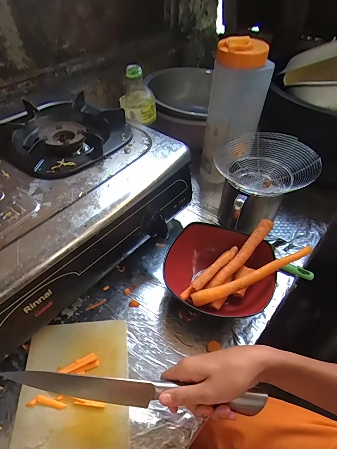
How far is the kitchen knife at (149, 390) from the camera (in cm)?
34.1
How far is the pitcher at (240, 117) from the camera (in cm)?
61.9
